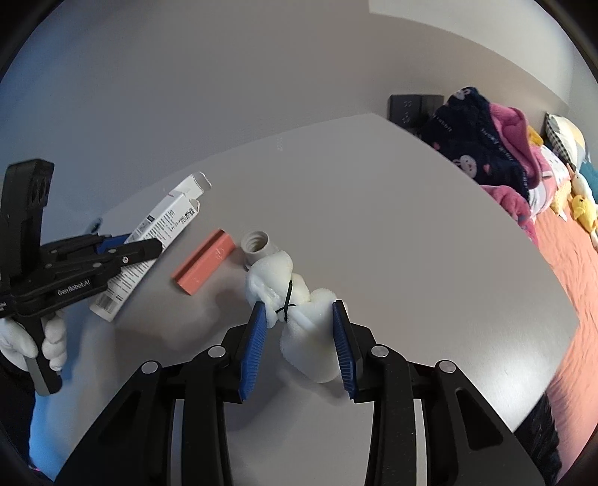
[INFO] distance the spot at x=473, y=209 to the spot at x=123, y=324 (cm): 41.2
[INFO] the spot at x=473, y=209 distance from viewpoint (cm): 20.9
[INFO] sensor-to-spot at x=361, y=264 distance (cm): 19.0
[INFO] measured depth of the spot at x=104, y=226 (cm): 29.1
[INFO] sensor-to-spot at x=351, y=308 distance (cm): 16.9
